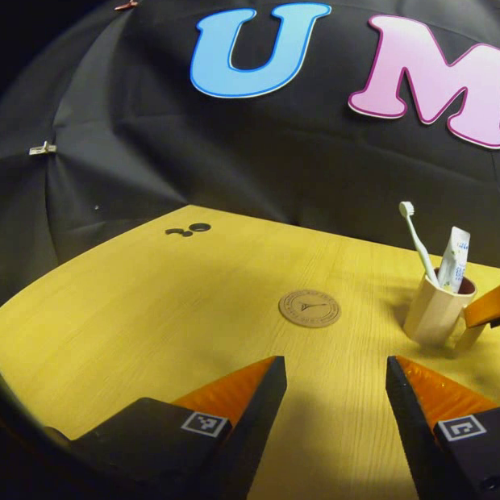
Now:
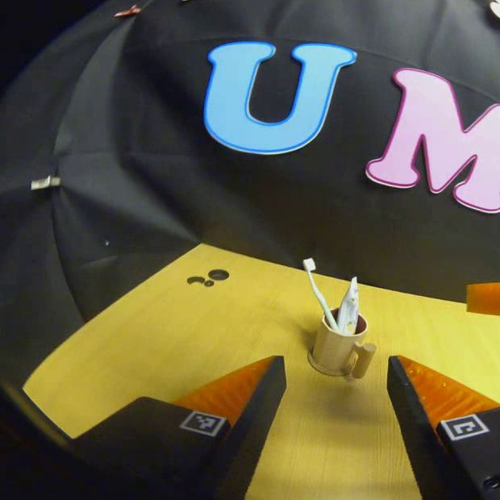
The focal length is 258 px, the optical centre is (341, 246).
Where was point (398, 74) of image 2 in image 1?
[374, 19]
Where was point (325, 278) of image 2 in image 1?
[316, 232]
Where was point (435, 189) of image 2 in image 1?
[427, 119]
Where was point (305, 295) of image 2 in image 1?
[292, 247]
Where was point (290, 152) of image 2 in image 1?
[271, 92]
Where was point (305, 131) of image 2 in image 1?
[284, 72]
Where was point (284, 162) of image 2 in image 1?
[267, 106]
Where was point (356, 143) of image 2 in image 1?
[337, 81]
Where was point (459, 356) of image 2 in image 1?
hidden
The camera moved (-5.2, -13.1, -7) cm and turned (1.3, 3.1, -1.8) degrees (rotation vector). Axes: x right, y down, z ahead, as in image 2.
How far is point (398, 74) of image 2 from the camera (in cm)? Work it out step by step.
Same point in image 1: (374, 19)
Lens distortion: too large to triangulate
Depth ~ 42.2 cm
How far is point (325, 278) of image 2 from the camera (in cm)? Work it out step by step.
Same point in image 1: (316, 232)
Lens distortion: too large to triangulate
Depth ~ 73.6 cm
